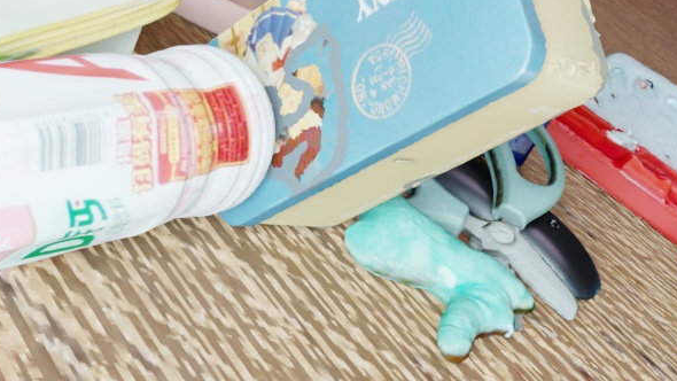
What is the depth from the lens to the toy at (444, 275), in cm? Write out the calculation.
Edge pixels: (382, 203), (508, 336)
True size parallel to the image plane: about 8.1 cm
Apparent size = sqrt((508 - 382)^2 + (336 - 203)^2) = 183 px
Focal length: about 1050 px
Distance = focal length * true size / apparent size = 1050 * 8.1 / 183 = 46.5 cm
